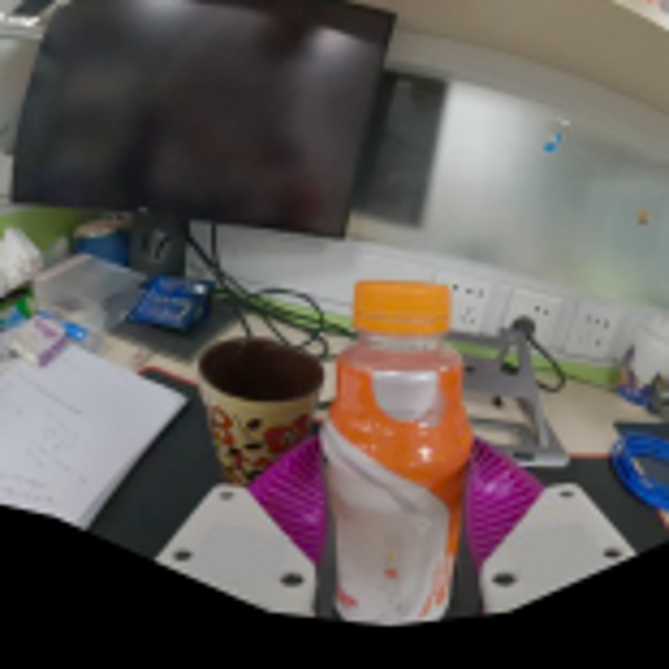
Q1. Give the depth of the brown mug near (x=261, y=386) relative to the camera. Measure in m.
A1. Estimated at 0.317 m.

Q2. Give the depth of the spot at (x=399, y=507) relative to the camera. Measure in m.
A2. Estimated at 0.110 m.

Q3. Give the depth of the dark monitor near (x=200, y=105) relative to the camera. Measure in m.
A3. Estimated at 0.388 m.

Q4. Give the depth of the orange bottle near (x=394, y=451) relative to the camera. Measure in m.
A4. Estimated at 0.108 m.

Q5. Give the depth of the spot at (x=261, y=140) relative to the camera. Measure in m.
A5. Estimated at 0.420 m.

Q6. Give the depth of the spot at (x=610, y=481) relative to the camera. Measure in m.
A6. Estimated at 0.301 m.

